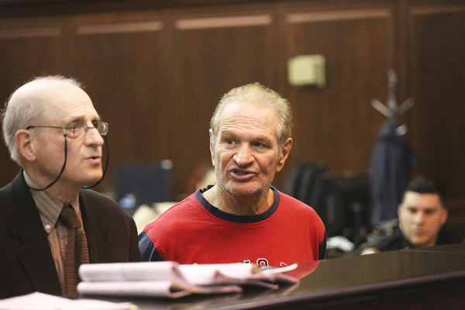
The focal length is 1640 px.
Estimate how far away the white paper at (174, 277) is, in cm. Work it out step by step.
Endpoints: (81, 280), (296, 280)
True size ≈ 36.7 cm
Size in pixels = 296 − 81 = 215 px
Depth = focal length × true size ÷ size in pixels = 1640 × 36.7 ÷ 215 = 279.9 cm
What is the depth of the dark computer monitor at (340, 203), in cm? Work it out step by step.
Endpoints: (351, 173), (351, 241)
True size ≈ 25.6 cm
Size in pixels = 241 − 173 = 68 px
Depth = focal length × true size ÷ size in pixels = 1640 × 25.6 ÷ 68 = 617.4 cm
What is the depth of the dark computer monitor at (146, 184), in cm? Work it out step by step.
Endpoints: (113, 184), (171, 184)
True size ≈ 26.0 cm
Size in pixels = 171 − 113 = 58 px
Depth = focal length × true size ÷ size in pixels = 1640 × 26.0 ÷ 58 = 735.2 cm
